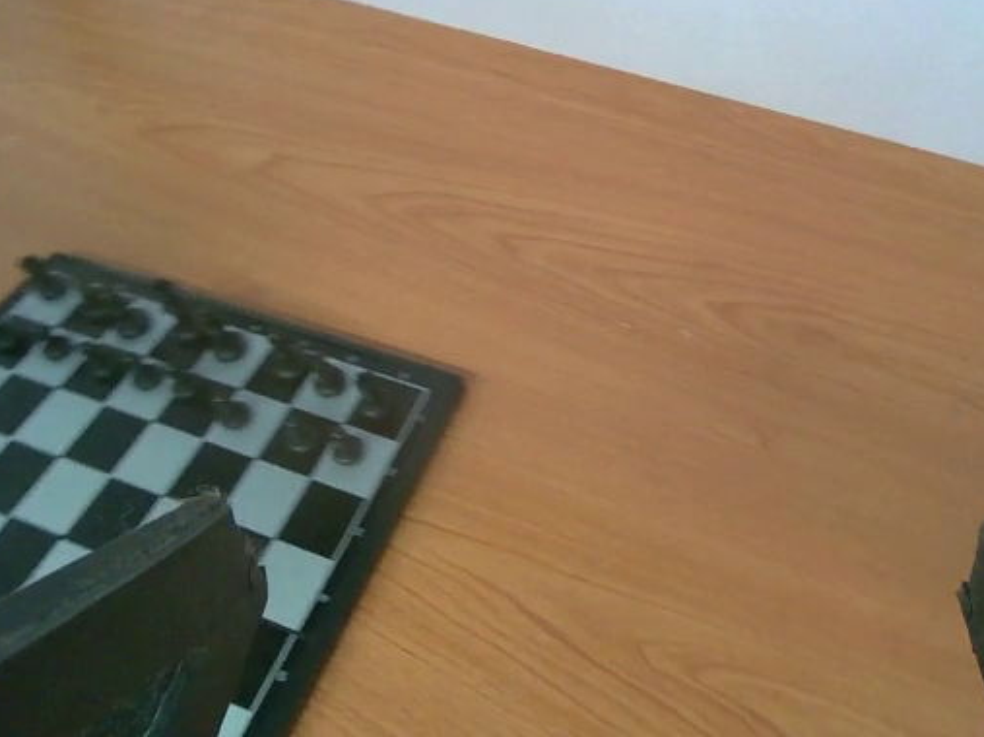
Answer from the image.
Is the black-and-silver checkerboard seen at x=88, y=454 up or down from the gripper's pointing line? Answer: down
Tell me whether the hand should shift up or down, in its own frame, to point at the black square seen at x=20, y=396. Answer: down
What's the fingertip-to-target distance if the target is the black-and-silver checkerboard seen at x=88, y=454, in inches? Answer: 15.3
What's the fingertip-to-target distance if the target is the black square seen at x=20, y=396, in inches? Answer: 17.2
